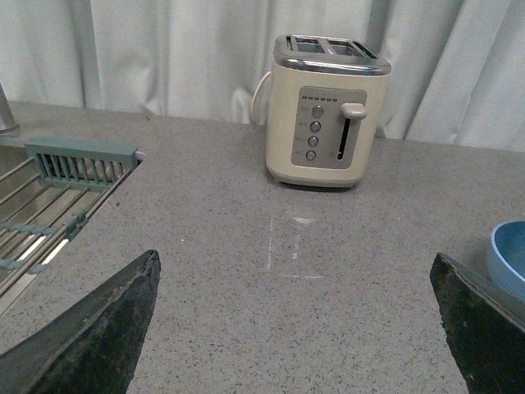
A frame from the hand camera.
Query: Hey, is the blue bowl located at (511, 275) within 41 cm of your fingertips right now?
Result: yes
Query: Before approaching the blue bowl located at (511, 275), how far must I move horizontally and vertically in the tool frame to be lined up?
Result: right by 22.2 cm; down by 14.3 cm
